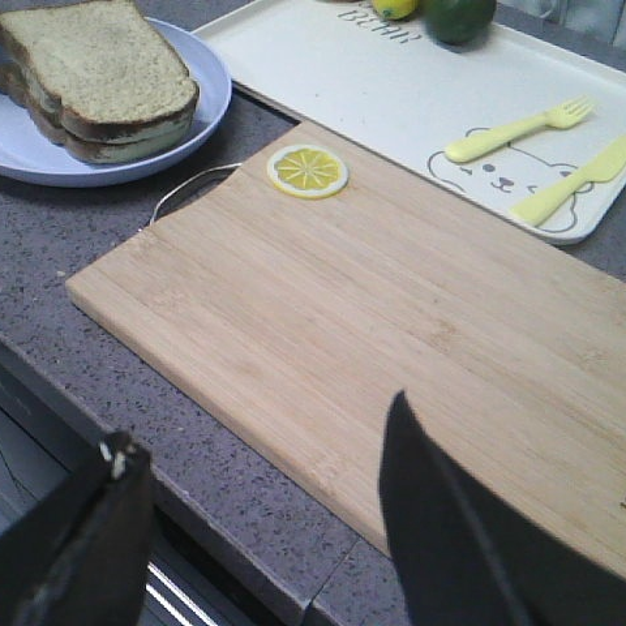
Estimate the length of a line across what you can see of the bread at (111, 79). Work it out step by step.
Real size: about 13.7 cm
Edges: (13, 93), (186, 69)
Size in the image = sqrt((186 - 13)^2 + (93 - 69)^2) = 175 px
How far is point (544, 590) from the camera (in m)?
0.07
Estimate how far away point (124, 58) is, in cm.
47.1
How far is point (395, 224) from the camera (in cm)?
42.9
